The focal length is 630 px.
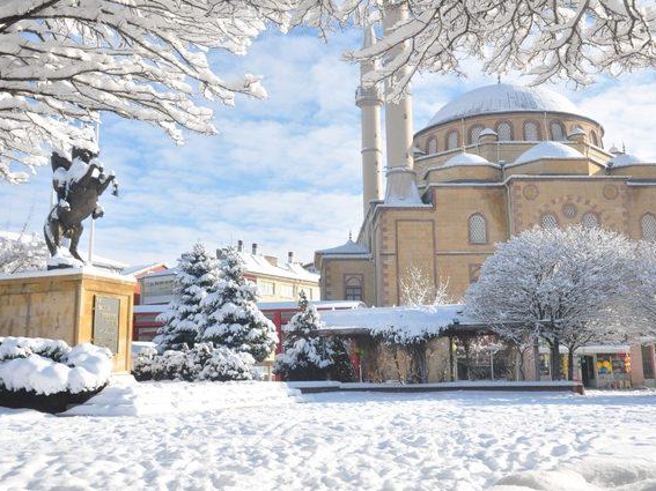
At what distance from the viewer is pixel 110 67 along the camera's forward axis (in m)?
5.48

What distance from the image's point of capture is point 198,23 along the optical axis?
19.3 ft

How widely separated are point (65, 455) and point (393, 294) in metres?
34.4

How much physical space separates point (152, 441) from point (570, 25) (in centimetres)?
588

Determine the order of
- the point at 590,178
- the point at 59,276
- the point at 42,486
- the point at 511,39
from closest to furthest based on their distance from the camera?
the point at 42,486 → the point at 511,39 → the point at 59,276 → the point at 590,178

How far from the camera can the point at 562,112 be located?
164ft

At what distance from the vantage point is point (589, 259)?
895 inches

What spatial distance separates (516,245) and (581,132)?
28.1 m

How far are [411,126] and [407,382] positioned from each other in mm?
23745

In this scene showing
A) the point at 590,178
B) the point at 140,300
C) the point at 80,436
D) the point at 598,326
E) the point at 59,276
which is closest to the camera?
the point at 80,436

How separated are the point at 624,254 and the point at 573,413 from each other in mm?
14073

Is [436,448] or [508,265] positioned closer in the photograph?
[436,448]

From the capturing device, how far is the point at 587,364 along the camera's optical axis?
35.9 m

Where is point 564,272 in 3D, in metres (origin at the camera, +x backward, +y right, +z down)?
(-22.51, 8.45, 0.95)

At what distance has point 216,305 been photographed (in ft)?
82.8

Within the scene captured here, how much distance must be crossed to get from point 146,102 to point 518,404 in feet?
35.5

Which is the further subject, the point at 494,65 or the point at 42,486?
the point at 494,65

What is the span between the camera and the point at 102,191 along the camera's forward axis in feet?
41.6

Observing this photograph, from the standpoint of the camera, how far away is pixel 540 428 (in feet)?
28.6

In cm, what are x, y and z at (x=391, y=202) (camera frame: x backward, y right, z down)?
(-4204, 424, -285)

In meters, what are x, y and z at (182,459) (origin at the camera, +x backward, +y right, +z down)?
(-5.86, -1.35, 1.98)

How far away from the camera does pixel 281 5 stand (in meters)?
5.63

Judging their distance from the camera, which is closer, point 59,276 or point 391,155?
point 59,276
